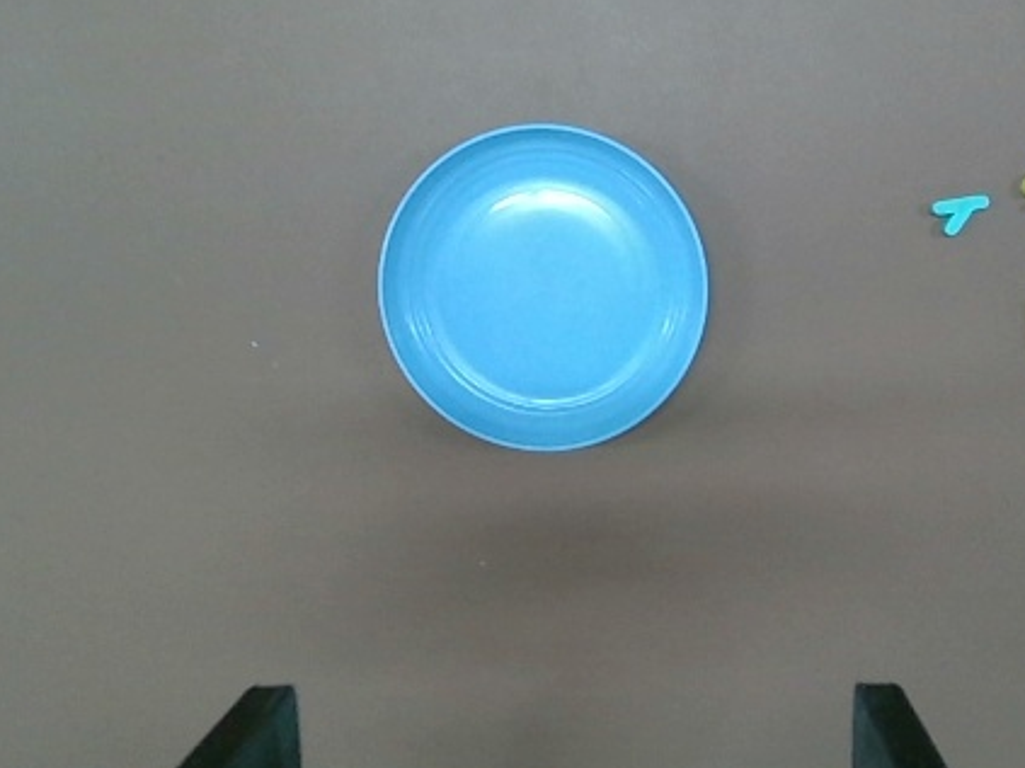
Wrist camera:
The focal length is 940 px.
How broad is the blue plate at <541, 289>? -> 7.7 in
